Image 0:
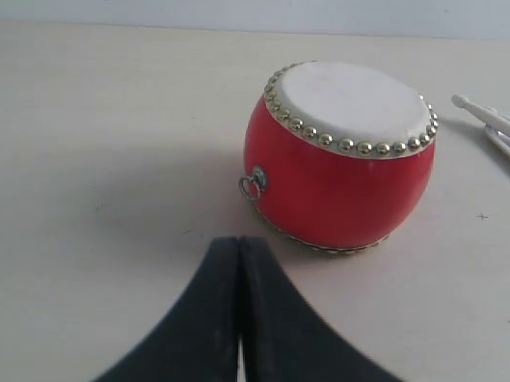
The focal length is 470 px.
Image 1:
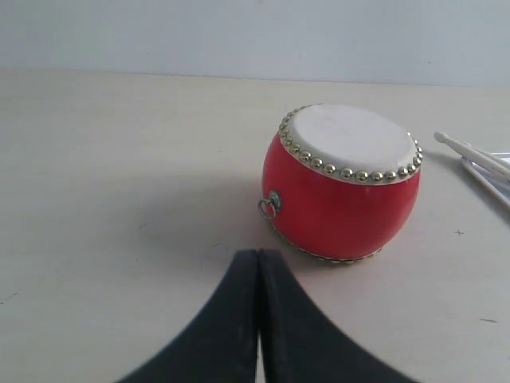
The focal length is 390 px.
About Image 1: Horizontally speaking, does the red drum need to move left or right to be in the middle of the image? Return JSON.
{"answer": "left"}

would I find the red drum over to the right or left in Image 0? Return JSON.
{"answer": "right"}

